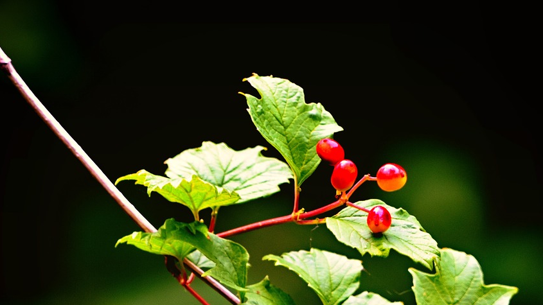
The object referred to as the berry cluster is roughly 3.5 cm long.
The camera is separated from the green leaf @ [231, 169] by 36.0 cm.
